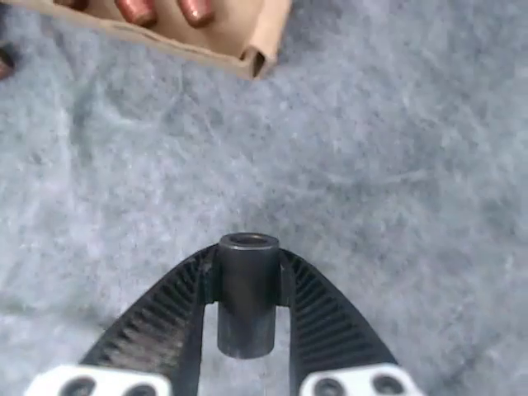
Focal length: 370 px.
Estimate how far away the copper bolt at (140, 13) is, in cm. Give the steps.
Actual size ≈ 1.1 cm
Endpoints: (121, 13), (156, 13)
Apparent size = 156 − 121 = 35 px
Depth = focal length × actual size ÷ apparent size = 370 × 1.1 ÷ 35 = 11.6 cm
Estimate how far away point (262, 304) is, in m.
0.11
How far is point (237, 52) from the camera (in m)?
0.12
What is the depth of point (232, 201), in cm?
12.7
